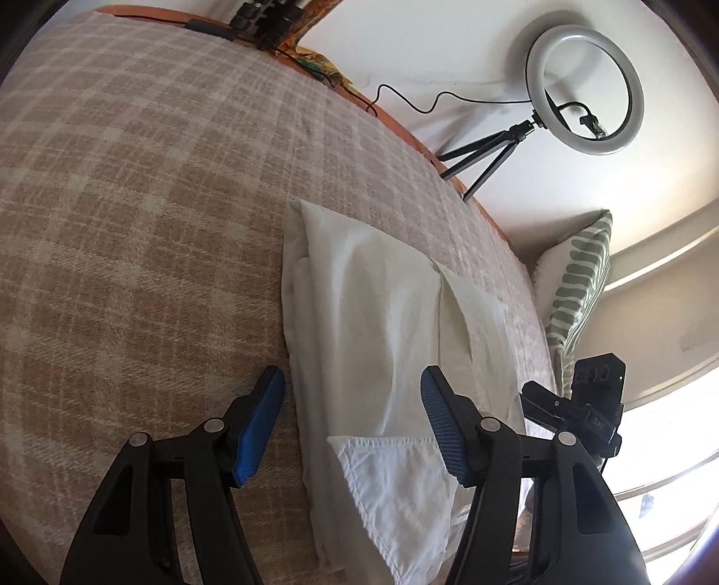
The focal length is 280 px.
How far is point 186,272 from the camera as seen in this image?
115 mm

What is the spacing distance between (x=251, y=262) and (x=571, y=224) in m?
1.00

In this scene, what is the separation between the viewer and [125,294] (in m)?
0.09

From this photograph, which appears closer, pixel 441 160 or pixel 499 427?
pixel 499 427

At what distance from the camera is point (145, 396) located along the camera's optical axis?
0.09 m

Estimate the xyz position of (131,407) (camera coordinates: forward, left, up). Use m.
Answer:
(0.079, 0.090, -0.046)

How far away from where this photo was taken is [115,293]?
8.8 centimetres

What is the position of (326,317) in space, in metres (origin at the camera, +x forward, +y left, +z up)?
(0.125, 0.011, -0.010)

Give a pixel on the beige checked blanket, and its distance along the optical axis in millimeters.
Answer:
[134,216], 101 millimeters

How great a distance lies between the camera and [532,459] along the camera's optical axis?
5.8 centimetres

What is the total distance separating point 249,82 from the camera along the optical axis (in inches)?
7.29

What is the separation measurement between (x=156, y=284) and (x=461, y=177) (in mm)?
614

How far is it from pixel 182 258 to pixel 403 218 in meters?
0.21

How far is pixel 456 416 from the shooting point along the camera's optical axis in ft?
0.27

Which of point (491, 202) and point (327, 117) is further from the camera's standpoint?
point (491, 202)

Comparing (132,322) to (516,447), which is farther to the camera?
(132,322)

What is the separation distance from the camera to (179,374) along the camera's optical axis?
0.10m

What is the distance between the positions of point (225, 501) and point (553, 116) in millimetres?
568

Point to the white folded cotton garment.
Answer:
(382, 341)
